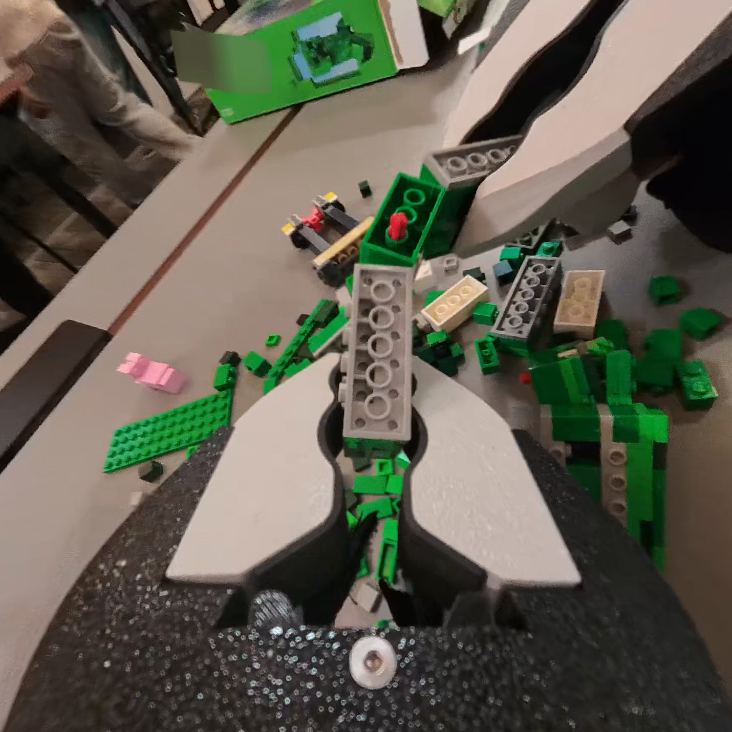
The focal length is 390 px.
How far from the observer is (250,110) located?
52.0 cm

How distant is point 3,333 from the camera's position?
1.868m

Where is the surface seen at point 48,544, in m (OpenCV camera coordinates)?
(-0.197, 0.112, 0.240)

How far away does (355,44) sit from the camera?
16.11 inches

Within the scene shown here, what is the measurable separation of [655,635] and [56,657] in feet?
0.272

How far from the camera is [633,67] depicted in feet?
0.358

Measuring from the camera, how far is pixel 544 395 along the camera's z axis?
13.5 centimetres

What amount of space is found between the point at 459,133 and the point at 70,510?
0.303 m

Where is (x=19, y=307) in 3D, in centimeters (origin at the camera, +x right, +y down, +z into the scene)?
(-151.4, -24.3, 175.6)

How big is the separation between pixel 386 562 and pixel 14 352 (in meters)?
0.474

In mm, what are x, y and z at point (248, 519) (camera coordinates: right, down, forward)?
(-21, 29, 71)

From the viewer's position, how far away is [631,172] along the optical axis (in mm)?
131

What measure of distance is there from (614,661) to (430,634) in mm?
25

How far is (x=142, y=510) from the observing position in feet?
0.237

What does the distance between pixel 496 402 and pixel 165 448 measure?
0.196 meters

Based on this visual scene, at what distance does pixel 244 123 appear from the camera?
0.535 metres

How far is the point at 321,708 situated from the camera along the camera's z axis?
0.043 metres
